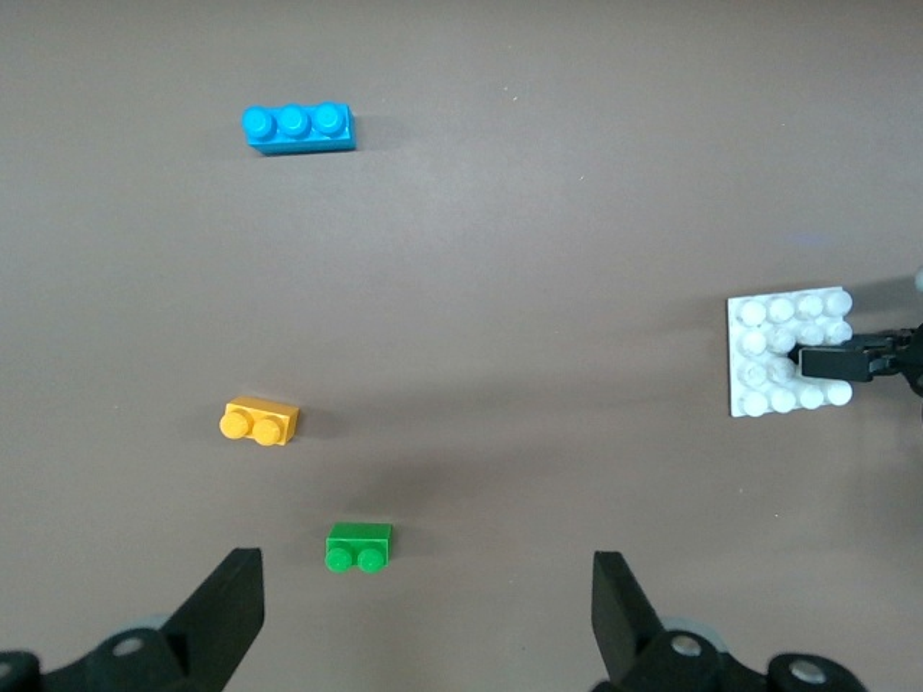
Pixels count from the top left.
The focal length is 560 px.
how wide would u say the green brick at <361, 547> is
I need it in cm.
Roughly 6.4 cm
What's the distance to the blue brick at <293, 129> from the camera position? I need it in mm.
Roughly 501 mm
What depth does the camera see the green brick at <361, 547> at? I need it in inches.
Roughly 22.4 in
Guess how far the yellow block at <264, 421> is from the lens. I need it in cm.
Roughly 53.7 cm
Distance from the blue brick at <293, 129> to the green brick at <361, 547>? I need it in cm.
Roughly 40.9 cm
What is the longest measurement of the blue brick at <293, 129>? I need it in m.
Roughly 0.096 m
